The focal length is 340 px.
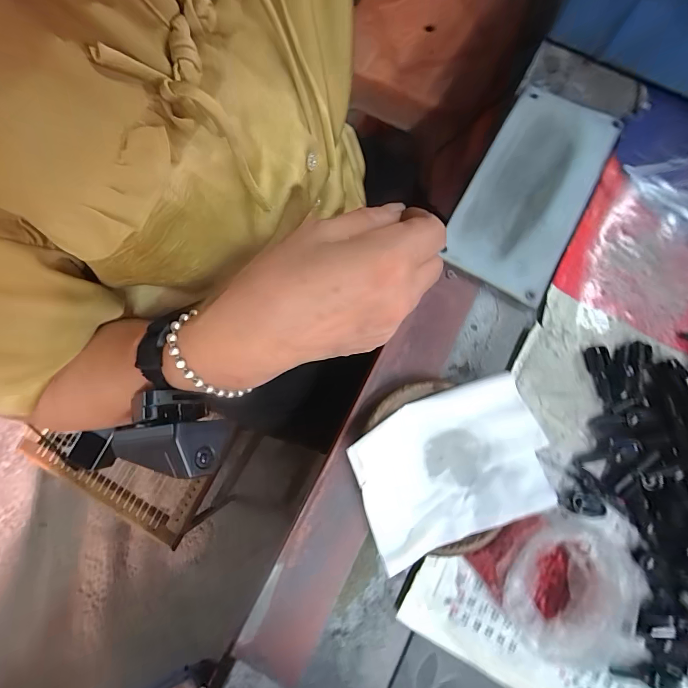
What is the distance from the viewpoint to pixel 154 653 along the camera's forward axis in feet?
2.56

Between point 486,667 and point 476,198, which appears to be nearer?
point 486,667

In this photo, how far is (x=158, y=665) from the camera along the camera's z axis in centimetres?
77.0

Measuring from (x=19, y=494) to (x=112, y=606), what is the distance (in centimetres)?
37.3

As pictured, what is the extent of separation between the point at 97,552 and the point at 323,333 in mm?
1029

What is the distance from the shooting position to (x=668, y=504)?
233 mm

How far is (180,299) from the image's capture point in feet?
0.90

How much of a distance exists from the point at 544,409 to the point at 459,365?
72 mm

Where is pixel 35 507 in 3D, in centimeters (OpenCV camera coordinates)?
(-77.8, 41.2, 85.7)

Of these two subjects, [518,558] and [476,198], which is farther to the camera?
[476,198]

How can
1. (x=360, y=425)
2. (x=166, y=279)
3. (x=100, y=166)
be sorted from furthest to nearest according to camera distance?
(x=360, y=425) > (x=166, y=279) > (x=100, y=166)

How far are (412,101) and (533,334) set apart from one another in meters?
0.52

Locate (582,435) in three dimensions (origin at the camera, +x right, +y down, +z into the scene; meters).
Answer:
(0.182, 0.070, 0.259)

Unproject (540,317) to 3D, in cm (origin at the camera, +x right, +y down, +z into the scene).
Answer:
(16.1, -2.2, 27.8)

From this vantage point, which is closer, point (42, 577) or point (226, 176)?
point (226, 176)

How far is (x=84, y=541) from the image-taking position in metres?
0.84

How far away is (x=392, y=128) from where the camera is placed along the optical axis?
1.988 ft

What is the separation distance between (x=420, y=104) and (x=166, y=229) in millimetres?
572

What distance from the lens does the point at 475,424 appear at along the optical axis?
0.810ft

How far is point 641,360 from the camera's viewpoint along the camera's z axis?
0.26 metres

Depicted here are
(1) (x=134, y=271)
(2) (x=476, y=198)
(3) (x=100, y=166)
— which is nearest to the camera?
(3) (x=100, y=166)

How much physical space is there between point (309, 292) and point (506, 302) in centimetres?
19.6

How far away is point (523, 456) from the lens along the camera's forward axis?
238mm
